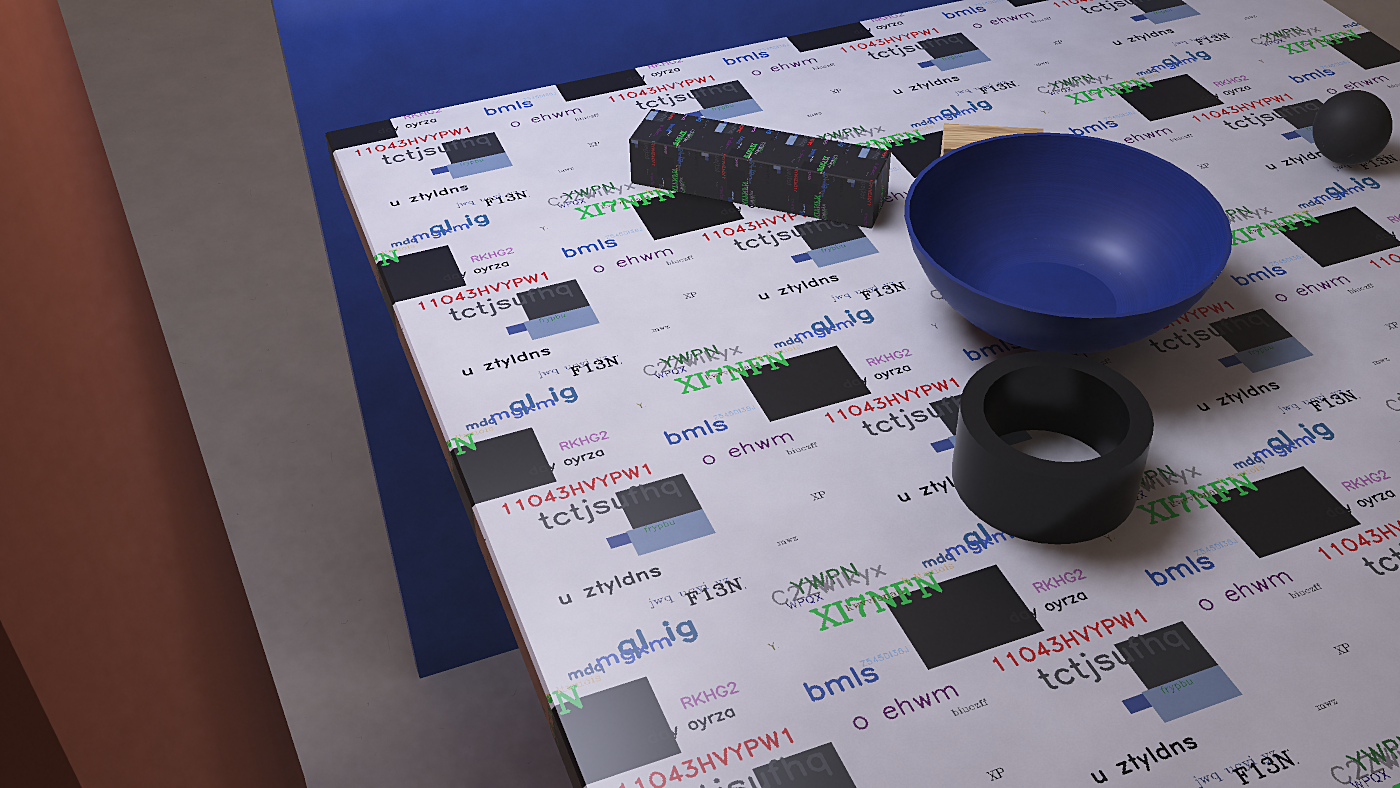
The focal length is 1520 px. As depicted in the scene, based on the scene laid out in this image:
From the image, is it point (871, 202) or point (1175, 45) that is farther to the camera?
point (1175, 45)

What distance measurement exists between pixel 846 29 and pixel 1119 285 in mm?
376

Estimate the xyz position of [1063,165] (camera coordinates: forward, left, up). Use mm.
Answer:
(980, -234, 147)

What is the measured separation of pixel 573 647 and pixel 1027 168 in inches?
17.65

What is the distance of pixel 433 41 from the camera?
120.0 cm

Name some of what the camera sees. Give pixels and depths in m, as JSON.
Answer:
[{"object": "bowl", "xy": [1065, 239], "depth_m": 0.981}, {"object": "ball", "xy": [1352, 127], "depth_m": 1.026}]

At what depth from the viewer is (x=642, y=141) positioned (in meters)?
1.030

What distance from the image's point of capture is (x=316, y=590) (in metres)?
1.760

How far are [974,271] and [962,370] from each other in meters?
0.090

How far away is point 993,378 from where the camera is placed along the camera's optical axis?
823 mm

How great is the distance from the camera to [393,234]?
1.015m

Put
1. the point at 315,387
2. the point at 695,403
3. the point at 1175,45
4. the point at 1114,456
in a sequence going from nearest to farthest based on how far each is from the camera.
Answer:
the point at 1114,456 → the point at 695,403 → the point at 1175,45 → the point at 315,387

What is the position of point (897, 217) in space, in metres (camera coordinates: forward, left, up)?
(1.021, -0.132, 0.118)

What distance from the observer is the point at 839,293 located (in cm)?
96.0

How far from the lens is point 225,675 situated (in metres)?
0.871

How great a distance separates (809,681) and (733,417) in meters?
0.192

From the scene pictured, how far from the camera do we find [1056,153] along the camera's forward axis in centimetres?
97.8

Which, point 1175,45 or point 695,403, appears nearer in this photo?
point 695,403
